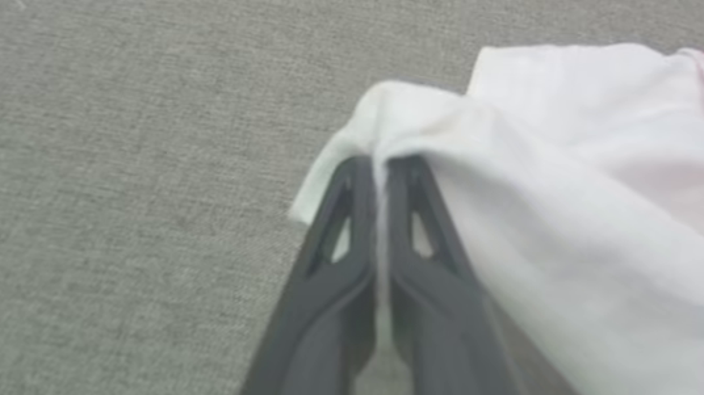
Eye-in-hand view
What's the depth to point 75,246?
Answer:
Looks like 17.2cm.
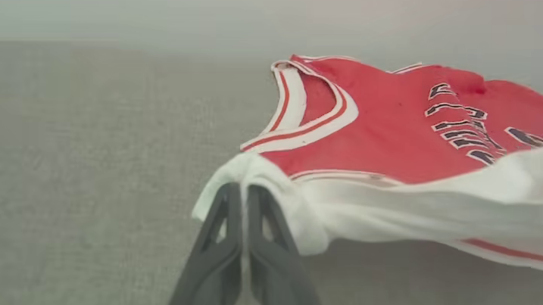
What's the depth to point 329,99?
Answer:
Looks like 32.4cm.
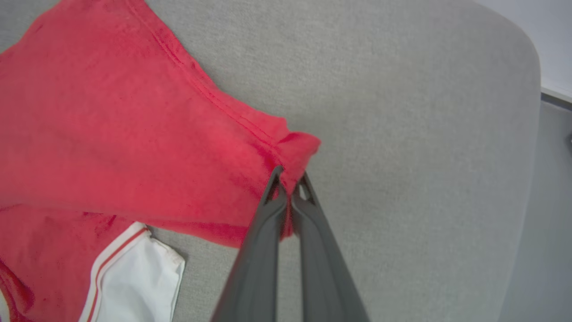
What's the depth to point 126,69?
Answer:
Looks like 21.6cm.
